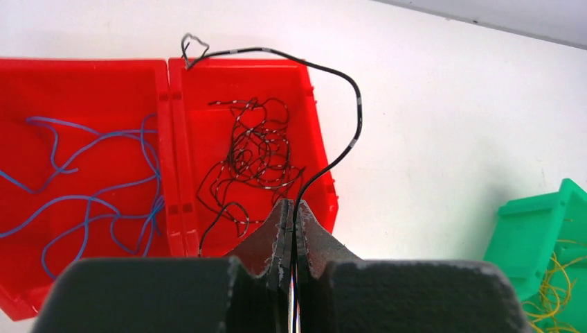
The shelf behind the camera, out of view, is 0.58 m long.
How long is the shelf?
The shelf is 0.58 m long.

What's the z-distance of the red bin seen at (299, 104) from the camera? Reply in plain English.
27.8 cm.

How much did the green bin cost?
Can't tell from the photo.

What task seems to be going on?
The gripper seems to be sorting cables into bins by colour.

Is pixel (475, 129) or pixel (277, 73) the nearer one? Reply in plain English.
That's pixel (277, 73).

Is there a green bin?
Yes, there is a green bin on the right.

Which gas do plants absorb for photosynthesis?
Carbon dioxide.

